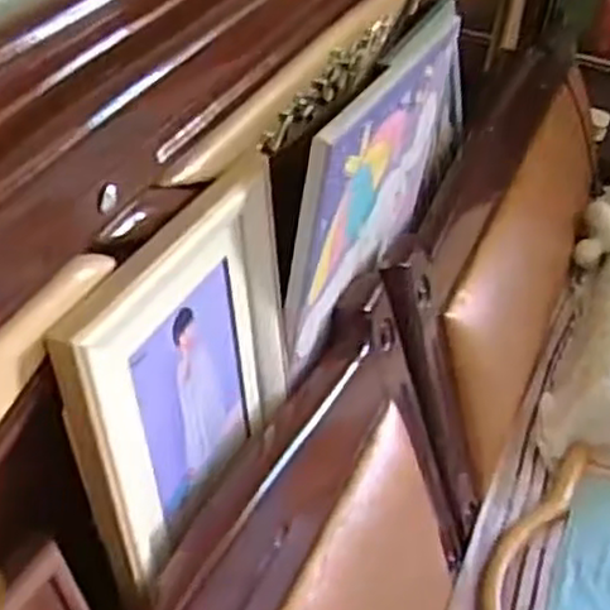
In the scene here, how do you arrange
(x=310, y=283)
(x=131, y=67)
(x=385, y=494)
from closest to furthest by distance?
(x=131, y=67) → (x=310, y=283) → (x=385, y=494)

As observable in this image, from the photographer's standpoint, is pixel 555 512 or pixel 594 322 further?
pixel 594 322

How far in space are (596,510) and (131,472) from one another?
25.88 inches

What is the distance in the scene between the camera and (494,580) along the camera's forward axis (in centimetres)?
93.1

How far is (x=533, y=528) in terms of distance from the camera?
99.0 centimetres

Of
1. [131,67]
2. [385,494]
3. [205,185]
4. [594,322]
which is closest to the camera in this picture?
[131,67]

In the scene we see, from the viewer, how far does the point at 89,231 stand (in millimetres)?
472

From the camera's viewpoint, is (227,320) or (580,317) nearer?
(227,320)

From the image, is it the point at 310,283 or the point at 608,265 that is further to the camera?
the point at 608,265

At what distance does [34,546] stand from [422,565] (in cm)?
42.9

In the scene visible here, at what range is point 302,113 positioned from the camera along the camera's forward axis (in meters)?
0.689

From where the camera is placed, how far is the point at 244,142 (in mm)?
613

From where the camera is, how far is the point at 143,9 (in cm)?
47.4

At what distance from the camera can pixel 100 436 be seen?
487mm

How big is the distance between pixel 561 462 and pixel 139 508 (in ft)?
2.129

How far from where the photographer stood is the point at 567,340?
1230 mm

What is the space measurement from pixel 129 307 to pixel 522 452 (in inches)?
27.11

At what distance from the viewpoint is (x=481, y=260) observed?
3.265 ft

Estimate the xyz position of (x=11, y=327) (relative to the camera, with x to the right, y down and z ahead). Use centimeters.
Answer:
(-14.7, 1.1, 43.8)

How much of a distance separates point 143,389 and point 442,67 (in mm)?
406

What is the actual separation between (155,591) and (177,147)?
0.906ft

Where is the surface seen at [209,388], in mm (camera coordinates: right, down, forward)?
(-69, 60, 629)

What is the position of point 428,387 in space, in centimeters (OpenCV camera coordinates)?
(12.4, 8.2, 88.0)
